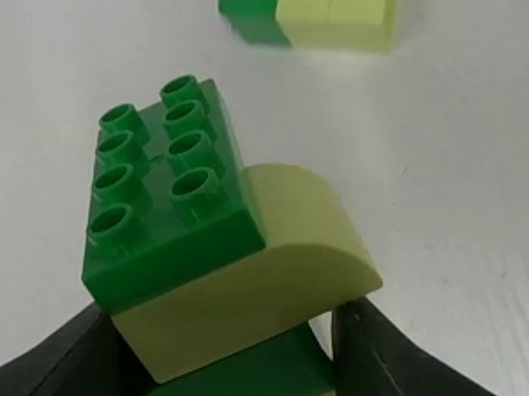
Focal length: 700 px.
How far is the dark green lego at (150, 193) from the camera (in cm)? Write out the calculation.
Physical span ≈ 3.0 cm
Endpoints: (89, 221), (238, 155)
Apparent span = √((238 − 89)² + (221 − 155)²) = 163 px
Distance from the camera = focal length × physical span / apparent span = 700 × 3.0 / 163 = 12.9 cm
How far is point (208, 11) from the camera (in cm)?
28.8
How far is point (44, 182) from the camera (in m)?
0.299
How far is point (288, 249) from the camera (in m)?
0.122
